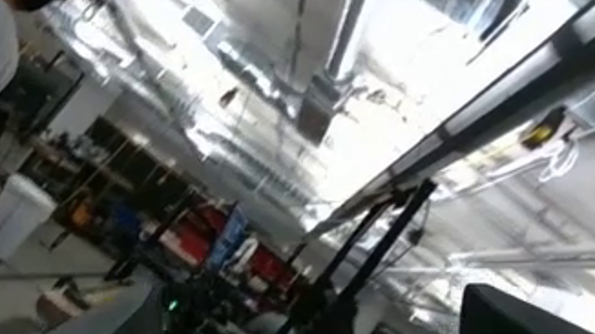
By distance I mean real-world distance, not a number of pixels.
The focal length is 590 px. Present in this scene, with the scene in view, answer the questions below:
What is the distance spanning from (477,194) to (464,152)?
2341 mm

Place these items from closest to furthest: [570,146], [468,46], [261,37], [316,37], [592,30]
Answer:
[592,30] < [468,46] < [570,146] < [316,37] < [261,37]

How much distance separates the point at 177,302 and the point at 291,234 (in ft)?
12.499

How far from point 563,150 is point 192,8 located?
339.7 cm

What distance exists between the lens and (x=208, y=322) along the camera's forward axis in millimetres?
1836

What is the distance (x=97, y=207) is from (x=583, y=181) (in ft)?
13.659

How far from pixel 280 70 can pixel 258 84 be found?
0.258m

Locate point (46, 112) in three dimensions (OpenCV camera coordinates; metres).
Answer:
(-2.393, -0.520, 5.539)

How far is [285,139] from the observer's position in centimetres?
584.3

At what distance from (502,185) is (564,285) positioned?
44.12 inches

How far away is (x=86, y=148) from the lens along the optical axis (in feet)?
18.577

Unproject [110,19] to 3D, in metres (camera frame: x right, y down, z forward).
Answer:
(-1.830, -1.436, 5.773)

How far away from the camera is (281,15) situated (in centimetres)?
477.5

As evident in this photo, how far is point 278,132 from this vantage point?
583.7 cm

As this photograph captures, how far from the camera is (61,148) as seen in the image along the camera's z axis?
5.627 meters

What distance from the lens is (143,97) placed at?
5.799 m

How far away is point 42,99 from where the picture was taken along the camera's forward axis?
216.95 inches

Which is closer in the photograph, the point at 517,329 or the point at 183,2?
the point at 517,329

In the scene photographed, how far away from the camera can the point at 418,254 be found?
5915 millimetres

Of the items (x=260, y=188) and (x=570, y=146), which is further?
(x=260, y=188)

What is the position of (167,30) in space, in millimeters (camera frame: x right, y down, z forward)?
(-1283, -1331, 5818)

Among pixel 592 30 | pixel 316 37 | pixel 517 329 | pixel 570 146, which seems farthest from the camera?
pixel 316 37

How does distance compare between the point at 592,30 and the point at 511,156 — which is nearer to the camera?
the point at 592,30
